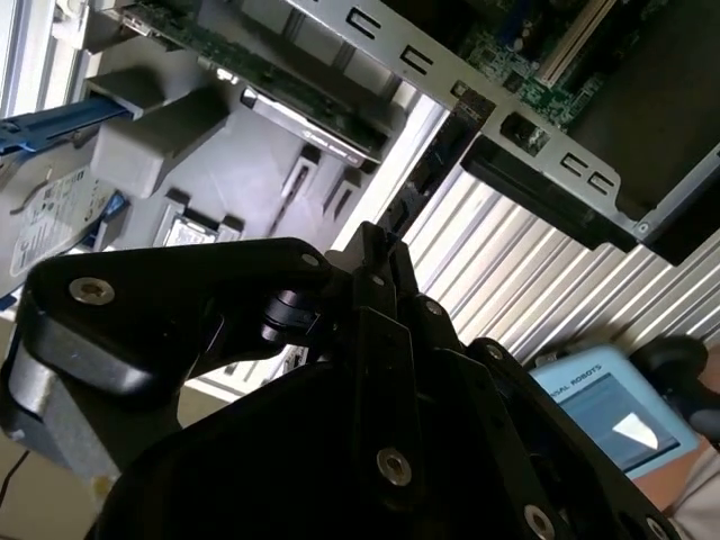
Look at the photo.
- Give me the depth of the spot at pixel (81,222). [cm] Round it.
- 31cm
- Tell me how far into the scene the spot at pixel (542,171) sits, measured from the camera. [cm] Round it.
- 18cm
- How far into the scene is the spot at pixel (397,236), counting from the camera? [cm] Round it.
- 15cm
